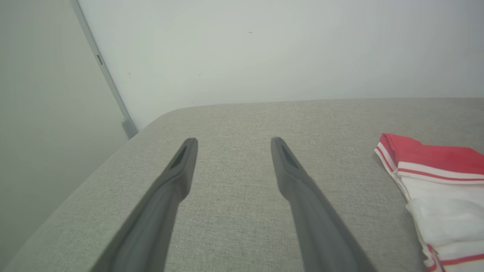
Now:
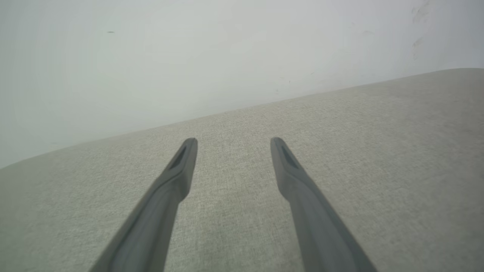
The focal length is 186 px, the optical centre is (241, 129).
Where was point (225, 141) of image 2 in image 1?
[332, 114]
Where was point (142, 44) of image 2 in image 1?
[270, 41]
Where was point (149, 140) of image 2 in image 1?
[276, 106]
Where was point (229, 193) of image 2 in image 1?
[338, 137]
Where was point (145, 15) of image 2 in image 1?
[279, 20]
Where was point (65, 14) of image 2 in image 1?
[227, 16]
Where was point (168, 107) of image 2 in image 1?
[275, 89]
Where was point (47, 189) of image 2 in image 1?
[224, 120]
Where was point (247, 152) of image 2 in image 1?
[348, 122]
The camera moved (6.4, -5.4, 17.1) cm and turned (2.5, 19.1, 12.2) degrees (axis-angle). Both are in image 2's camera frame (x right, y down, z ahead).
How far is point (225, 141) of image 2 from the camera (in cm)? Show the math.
Match in image 1: (332, 114)
Lens distortion: small
Corrected for the turn = (332, 114) rotated by (-2.5, -19.1, -12.2) degrees = (260, 112)
Shift in x = 260 − 225 = 35 px
Pixels from centre = 260 − 241 = 19 px
Depth = (focal length × move right − pixels from centre × move ahead) / shift = (186 × 6.4 − 19 × 17.1) / 35 = (1190.4 − 324.9) / 35 = 865.5 / 35 = 24.7 cm
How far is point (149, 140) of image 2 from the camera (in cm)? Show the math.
Match in image 1: (276, 106)
Lens distortion: small
Corrected for the turn = (276, 106) rotated by (-2.5, -19.1, -12.2) degrees = (209, 114)
Shift in x = 209 − 149 = 60 px
Pixels from centre = 209 − 241 = -32 px
Depth = (focal length × move right − pixels from centre × move ahead) / shift = (186 × 6.4 − (-32) × 17.1) / 60 = (1190.4 − (-547.2)) / 60 = 1737.6 / 60 = 29.0 cm
